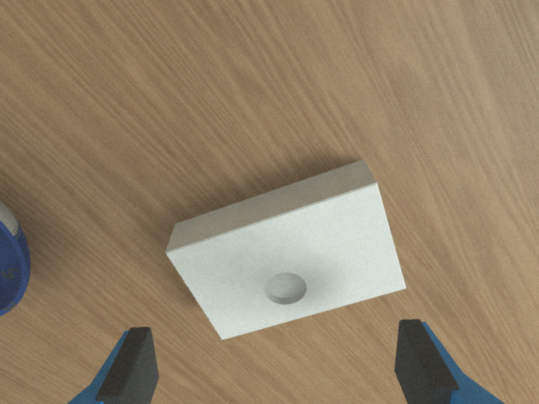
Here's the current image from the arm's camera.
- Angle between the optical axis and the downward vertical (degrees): 30
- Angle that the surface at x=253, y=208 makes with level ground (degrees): 90
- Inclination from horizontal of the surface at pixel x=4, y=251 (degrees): 0
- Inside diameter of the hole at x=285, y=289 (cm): 1.7
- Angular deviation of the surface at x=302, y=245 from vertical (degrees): 90
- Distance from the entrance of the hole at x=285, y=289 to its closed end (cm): 0.4
